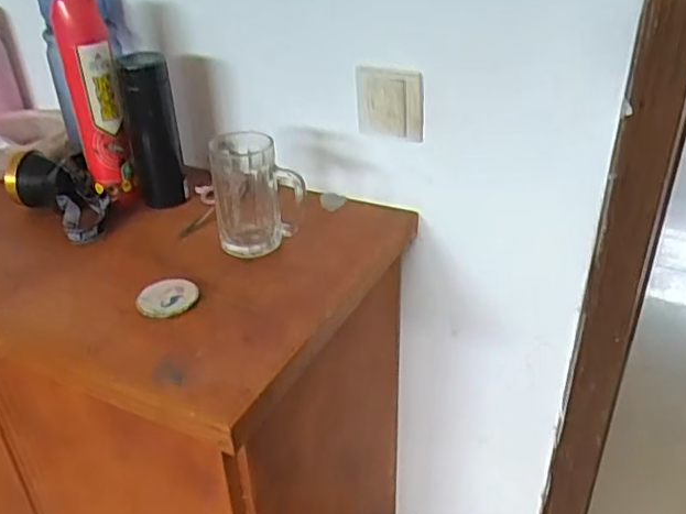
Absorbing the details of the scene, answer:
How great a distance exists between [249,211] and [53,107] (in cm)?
54.6

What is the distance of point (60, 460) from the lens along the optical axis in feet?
2.792

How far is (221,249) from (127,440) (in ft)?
0.846

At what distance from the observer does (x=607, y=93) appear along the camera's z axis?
1026 mm

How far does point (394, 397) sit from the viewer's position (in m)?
1.138

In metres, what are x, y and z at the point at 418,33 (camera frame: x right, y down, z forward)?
(0.080, -0.234, 0.692)

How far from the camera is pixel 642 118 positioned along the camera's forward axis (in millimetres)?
739

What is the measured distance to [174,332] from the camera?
0.700 meters

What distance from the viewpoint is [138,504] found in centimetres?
80.2

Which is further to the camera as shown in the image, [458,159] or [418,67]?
[458,159]

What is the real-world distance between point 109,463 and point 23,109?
0.700m

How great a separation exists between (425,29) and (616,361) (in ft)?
1.869

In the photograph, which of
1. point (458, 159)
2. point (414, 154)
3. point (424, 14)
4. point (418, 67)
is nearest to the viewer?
point (424, 14)

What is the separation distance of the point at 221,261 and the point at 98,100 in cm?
28.2

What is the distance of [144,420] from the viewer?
0.653 meters

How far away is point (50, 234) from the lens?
88.0 cm

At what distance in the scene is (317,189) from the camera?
0.984m

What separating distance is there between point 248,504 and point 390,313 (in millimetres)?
382

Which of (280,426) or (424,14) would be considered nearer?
(424,14)

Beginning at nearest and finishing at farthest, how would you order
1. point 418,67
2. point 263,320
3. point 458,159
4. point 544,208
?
1. point 263,320
2. point 418,67
3. point 458,159
4. point 544,208

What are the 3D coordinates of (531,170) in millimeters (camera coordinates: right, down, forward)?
(324, -150, 1144)

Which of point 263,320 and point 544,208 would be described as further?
point 544,208

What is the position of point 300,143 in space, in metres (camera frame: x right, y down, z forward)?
(-0.062, -0.163, 0.951)
